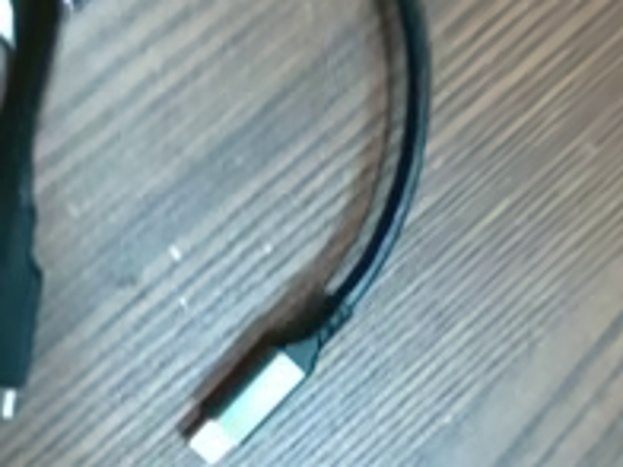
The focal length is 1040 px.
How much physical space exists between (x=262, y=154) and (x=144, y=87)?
0.028 m

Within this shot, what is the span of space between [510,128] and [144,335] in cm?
9.0

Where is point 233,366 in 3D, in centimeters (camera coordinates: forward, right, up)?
(21.4, -1.7, -2.8)

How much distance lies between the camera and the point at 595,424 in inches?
10.27

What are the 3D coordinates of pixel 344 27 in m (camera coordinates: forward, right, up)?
(0.205, 0.006, 0.040)

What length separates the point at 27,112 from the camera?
0.182 m

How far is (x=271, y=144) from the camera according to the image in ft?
0.670

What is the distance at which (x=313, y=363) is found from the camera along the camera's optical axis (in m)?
0.220

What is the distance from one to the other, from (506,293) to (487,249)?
1.3cm

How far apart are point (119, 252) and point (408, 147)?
2.51 inches

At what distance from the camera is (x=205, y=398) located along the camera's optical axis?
0.698ft

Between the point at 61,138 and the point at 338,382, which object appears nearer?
the point at 61,138

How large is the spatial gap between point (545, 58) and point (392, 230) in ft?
0.163

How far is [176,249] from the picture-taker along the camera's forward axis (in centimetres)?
20.2

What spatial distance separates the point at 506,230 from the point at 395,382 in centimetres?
4.2

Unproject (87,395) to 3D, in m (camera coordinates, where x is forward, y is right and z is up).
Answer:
(0.201, -0.045, -0.032)

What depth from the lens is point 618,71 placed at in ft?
0.771

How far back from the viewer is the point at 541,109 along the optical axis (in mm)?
230

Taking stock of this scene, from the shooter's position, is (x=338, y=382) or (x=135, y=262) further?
(x=338, y=382)

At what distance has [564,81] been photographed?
0.230 metres
